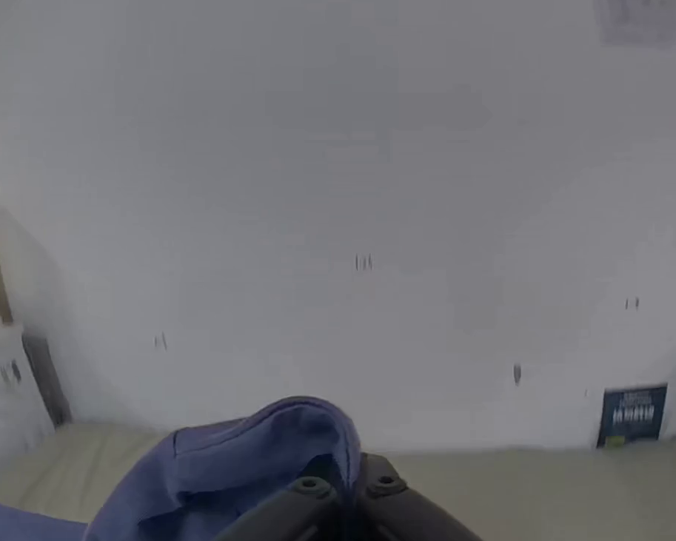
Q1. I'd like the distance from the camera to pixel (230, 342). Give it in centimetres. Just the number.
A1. 109.8

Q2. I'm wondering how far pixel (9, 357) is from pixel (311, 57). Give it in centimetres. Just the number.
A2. 136.2

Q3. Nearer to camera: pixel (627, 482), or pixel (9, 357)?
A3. pixel (627, 482)

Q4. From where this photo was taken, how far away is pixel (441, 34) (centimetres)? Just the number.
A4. 78.6

